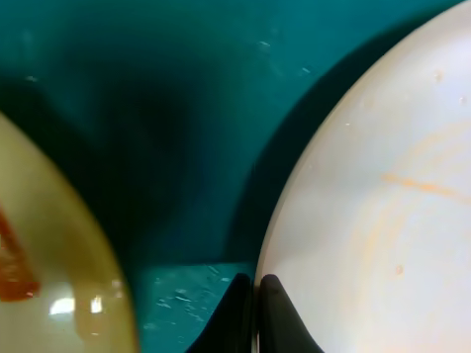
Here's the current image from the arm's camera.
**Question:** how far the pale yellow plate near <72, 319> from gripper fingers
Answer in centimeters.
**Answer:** The separation between the fingertips and the pale yellow plate near <72, 319> measures 5.6 centimeters.

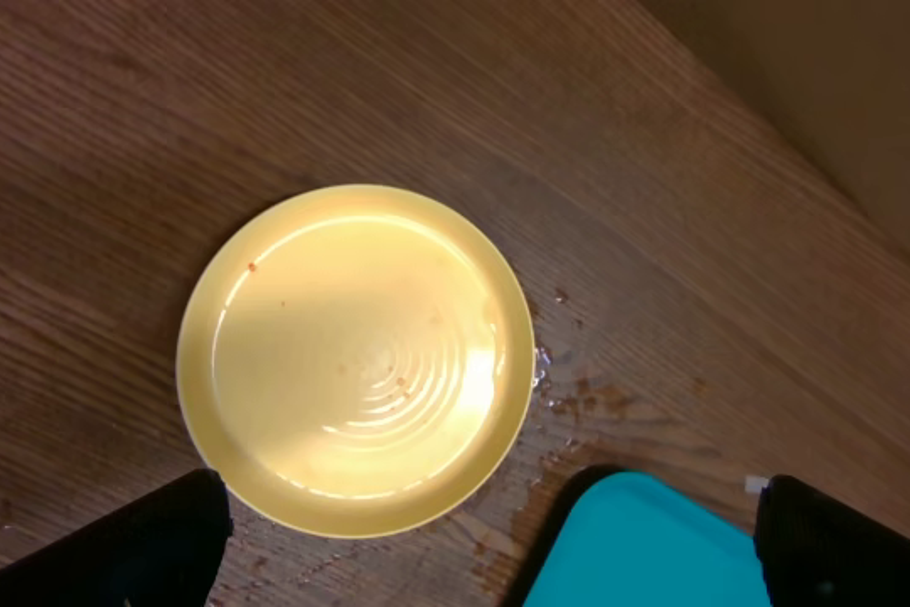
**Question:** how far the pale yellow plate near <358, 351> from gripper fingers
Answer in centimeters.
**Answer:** The separation between the fingertips and the pale yellow plate near <358, 351> measures 22.6 centimeters.

